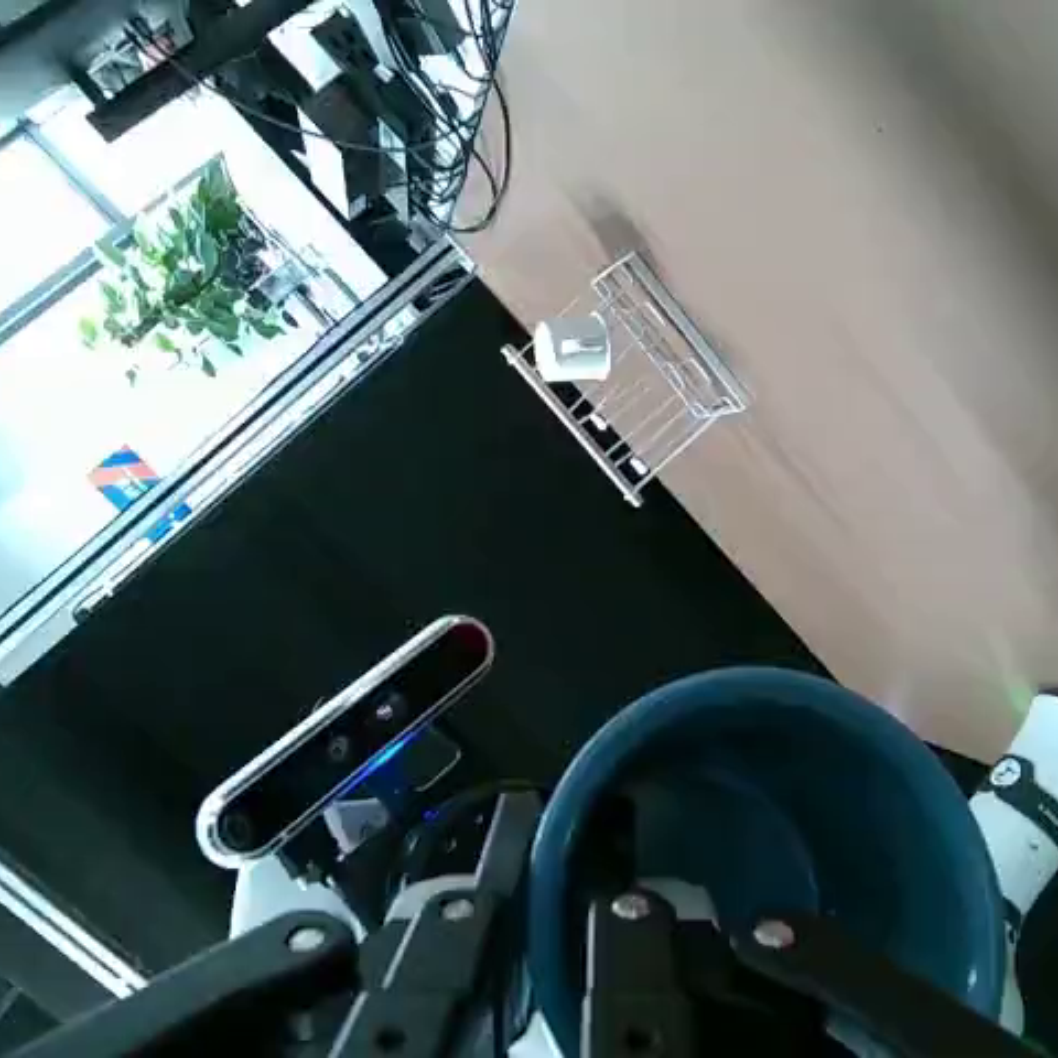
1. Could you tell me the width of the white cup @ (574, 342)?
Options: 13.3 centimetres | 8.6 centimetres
8.6 centimetres
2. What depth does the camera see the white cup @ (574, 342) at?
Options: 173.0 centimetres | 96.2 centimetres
96.2 centimetres
